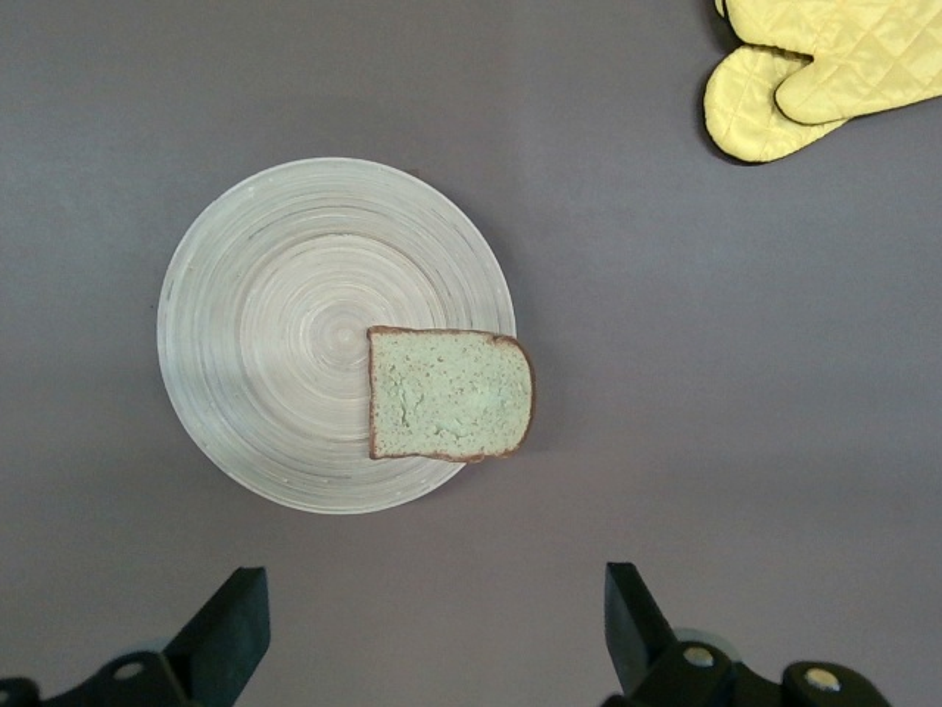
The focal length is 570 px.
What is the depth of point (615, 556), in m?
0.553
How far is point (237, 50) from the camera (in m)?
0.483
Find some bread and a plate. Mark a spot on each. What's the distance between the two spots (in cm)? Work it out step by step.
Bread: at (449, 389), depth ≈ 47.6 cm
Plate: at (318, 251), depth ≈ 49.3 cm
Gap across the image ≈ 16.5 cm
Depth gap = 49.3 − 47.6 = 1.7 cm
Total distance = √(gap across the image² + depth gap²) = √(16.5² + 1.7²) = 16.6 cm
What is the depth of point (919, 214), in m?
0.521
